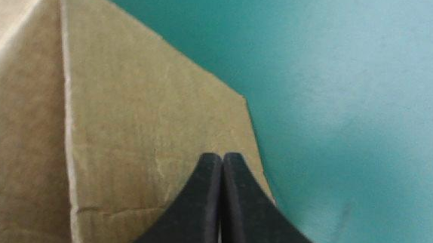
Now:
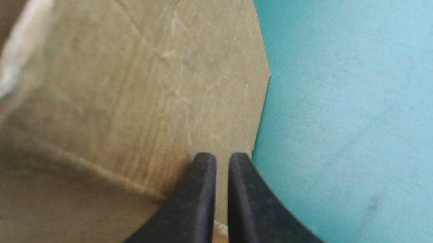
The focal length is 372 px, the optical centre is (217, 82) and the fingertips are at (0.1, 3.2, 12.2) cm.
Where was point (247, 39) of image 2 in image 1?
[214, 101]
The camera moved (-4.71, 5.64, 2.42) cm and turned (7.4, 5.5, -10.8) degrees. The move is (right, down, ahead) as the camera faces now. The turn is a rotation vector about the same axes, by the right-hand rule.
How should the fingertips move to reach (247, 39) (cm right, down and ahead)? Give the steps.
Same point in image 1: (214, 101)
Lens distortion: small
Corrected for the turn = (214, 101) rotated by (-7.4, -5.5, 10.8) degrees = (170, 145)
Shift in y = 145 - 39 = 106 px
Pixels from centre = 145 - 82 = 63 px
Depth = (focal length * move down - pixels from centre * move ahead) / shift = (372 * 5.64 - 63 * 2.42) / 106 = (2098.08 - 152.46) / 106 = 1945.62 / 106 = 18.4 cm
Right of the camera = (x - centre x) * depth / focal length = (247 - 217) * 18.4 / 372 = 1.5 cm
Down from the camera = (y - centre y) * depth / focal length = (39 - 82) * 18.4 / 372 = -2.1 cm
Offset = (right, down, depth) - fingertips = (1.5, -2.1, 18.4) - (0.1, 3.2, 12.2) = (1.4, -5.3, 6.2) cm
Would closing now pinch that exact spot? no
